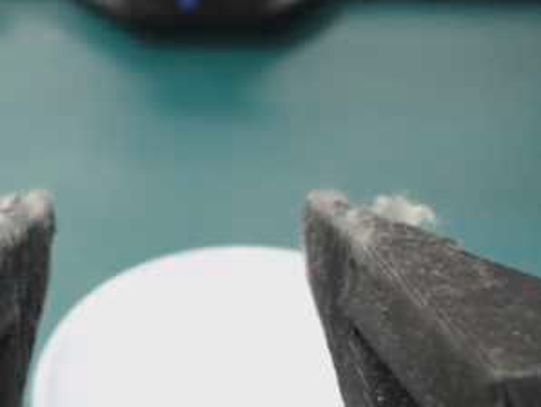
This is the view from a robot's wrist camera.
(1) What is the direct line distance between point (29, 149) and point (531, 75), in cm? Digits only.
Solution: 30.5
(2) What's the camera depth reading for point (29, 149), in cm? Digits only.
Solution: 63.8
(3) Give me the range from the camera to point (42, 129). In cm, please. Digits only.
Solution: 65.6
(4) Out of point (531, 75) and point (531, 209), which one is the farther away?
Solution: point (531, 75)
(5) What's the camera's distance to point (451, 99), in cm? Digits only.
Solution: 70.0
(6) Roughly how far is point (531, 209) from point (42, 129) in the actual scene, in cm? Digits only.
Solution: 26.7
